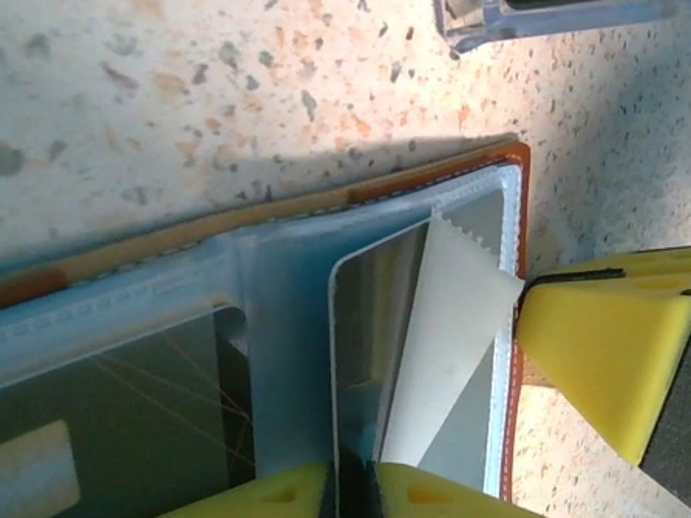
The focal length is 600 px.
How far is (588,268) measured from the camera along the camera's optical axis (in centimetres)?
15.1

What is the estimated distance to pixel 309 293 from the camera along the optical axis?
0.090 m

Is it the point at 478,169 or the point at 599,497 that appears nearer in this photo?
the point at 478,169

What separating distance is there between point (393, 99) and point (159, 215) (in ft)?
0.150

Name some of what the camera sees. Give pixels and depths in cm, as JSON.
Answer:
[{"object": "dark card", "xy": [384, 350], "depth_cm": 10.3}, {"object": "chip card", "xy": [82, 429], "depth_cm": 6.9}]

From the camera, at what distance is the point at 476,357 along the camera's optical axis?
0.387 feet

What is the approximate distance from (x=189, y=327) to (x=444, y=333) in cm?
5.2

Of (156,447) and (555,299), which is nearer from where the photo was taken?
(156,447)

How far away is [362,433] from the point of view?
0.101 meters

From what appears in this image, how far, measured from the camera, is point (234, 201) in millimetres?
84

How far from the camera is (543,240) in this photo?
5.98 inches

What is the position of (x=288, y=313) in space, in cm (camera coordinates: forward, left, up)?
(8.8, 0.8, -0.8)

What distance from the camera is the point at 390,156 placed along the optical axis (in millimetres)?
104

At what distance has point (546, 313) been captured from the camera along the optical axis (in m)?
0.136

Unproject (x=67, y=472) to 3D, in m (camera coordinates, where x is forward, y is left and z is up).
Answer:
(0.068, 0.032, -0.025)

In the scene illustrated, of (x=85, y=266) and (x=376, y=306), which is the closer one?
(x=85, y=266)

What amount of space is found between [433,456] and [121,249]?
0.268ft
